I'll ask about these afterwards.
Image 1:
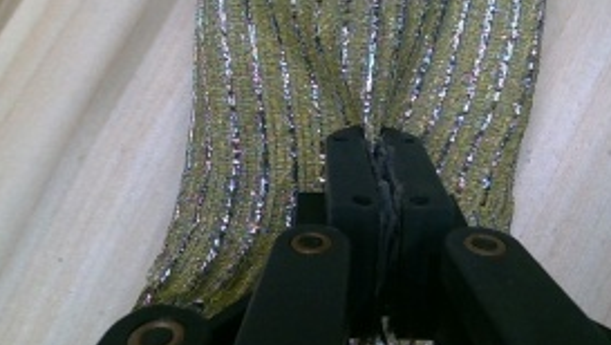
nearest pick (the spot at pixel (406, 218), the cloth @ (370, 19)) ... The spot at pixel (406, 218).
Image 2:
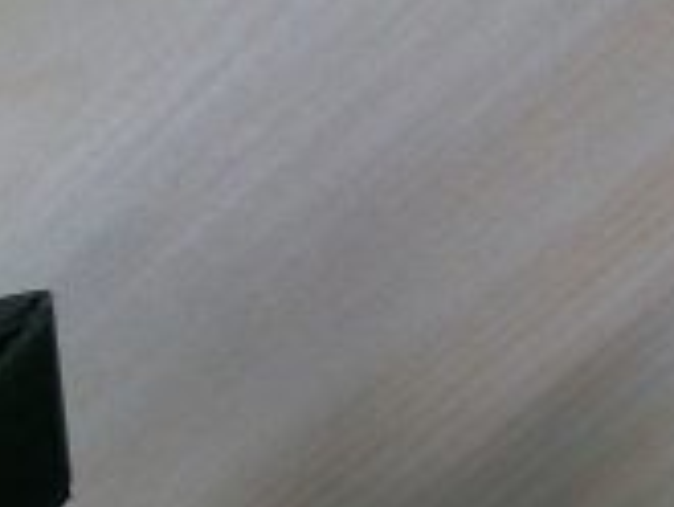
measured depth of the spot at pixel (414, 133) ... 6 inches.
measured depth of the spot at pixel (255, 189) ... 6 inches.
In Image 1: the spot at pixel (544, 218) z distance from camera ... 5 inches.
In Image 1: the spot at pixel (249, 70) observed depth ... 5 inches.
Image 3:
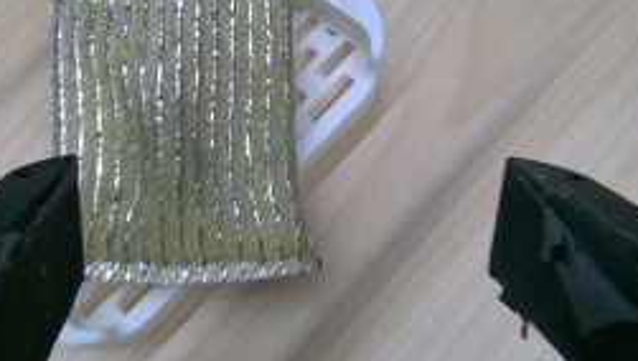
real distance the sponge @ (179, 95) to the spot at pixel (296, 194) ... 2 inches.
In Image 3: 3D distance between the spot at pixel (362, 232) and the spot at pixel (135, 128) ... 4 inches.
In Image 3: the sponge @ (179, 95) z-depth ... 7 inches.
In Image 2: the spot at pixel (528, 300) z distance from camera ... 5 inches.
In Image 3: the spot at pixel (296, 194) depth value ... 7 inches.
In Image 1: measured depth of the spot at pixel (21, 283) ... 6 inches.
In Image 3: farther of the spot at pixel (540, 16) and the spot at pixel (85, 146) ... The spot at pixel (540, 16).
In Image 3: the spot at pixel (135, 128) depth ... 7 inches.
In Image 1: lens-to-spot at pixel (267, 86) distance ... 5 inches.
